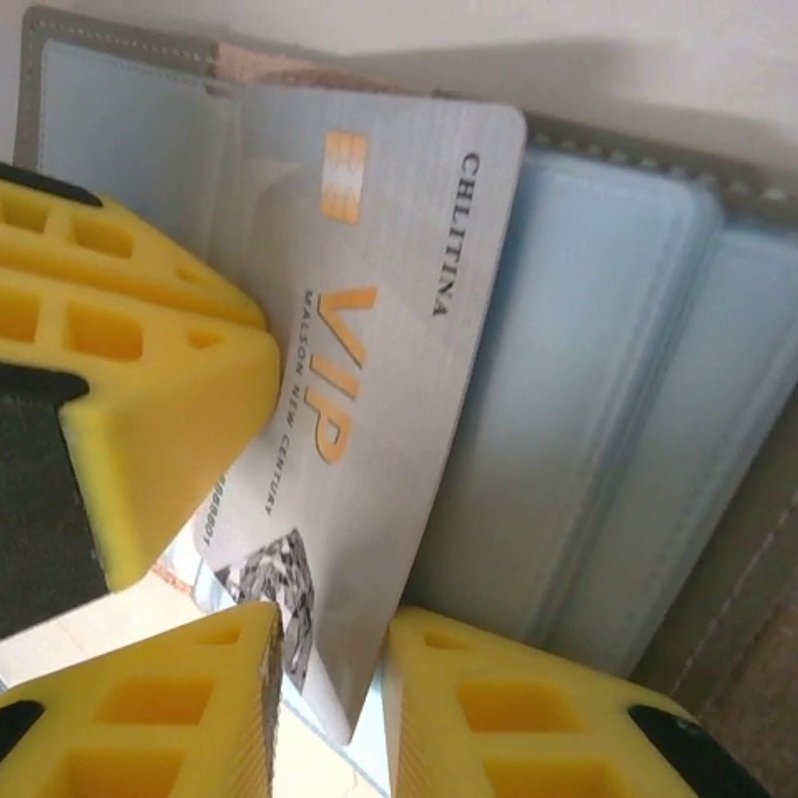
Question: If the jaws kept going straight ahead, would they pass within 30 millimeters of the pale whitish credit card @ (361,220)?
Answer: No

Question: How far apart sideways are the gripper tips and the card holder @ (609,241), and in what direction?
Answer: Right: 27 millimeters

Question: How far in front of the end effector tip, along its axis, is the pale whitish credit card?
Answer: ~17 millimeters

